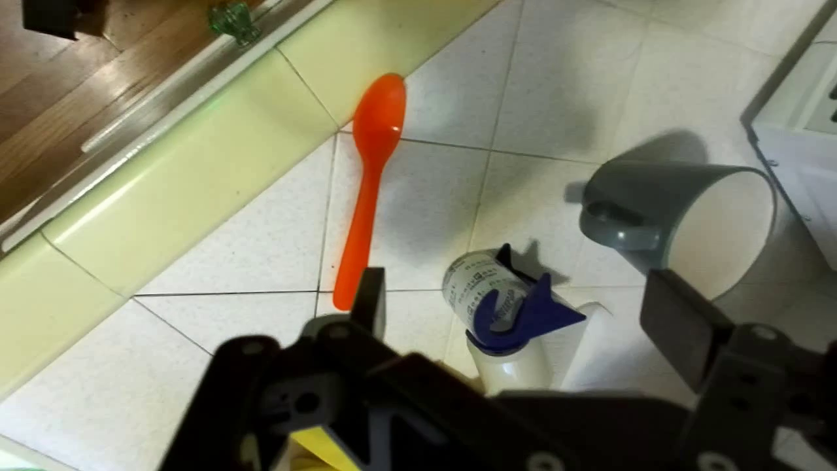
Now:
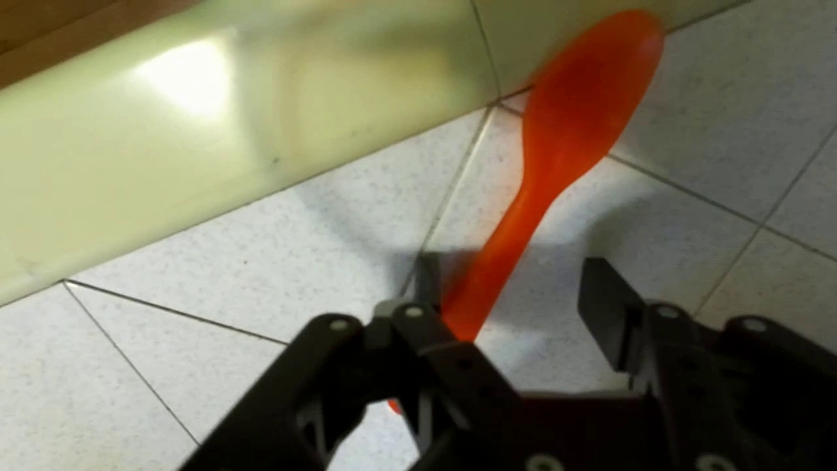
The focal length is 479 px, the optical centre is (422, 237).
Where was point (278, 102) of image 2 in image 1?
[230, 163]
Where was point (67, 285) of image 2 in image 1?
[134, 298]
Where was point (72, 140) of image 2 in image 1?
[128, 215]
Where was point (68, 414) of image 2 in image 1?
[152, 378]
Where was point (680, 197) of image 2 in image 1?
[445, 148]
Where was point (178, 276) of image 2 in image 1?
[197, 272]
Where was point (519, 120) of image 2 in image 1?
[352, 136]
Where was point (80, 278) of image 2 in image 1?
[141, 292]
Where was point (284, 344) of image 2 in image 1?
[267, 293]
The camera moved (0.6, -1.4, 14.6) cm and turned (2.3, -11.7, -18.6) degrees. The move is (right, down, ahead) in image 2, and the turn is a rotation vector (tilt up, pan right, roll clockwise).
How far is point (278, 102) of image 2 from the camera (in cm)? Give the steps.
Match in image 1: (230, 163)
Lens distortion: small
Corrected for the turn = (230, 163) rotated by (-2.3, 11.7, 18.6) degrees = (364, 147)
Parallax in x = 364 - 278 = 86 px
Pixels from centre = 364 - 422 = -58 px
Depth = (focal length × move right - pixels from centre × move ahead) / parallax = (479 × 0.6 - (-58) × 14.6) / 86 = (287.4 - (-846.8)) / 86 = 1134.2 / 86 = 13.2 cm
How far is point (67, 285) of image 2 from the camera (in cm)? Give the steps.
Match in image 1: (134, 298)
Lens distortion: small
Corrected for the turn = (134, 298) rotated by (-2.3, 11.7, 18.6) degrees = (246, 239)
Parallax in x = 246 - 67 = 179 px
Pixels from centre = 246 - 422 = -176 px
Depth = (focal length × move right - pixels from centre × move ahead) / parallax = (479 × 0.6 - (-176) × 14.6) / 179 = (287.4 - (-2569.6)) / 179 = 2857 / 179 = 16.0 cm
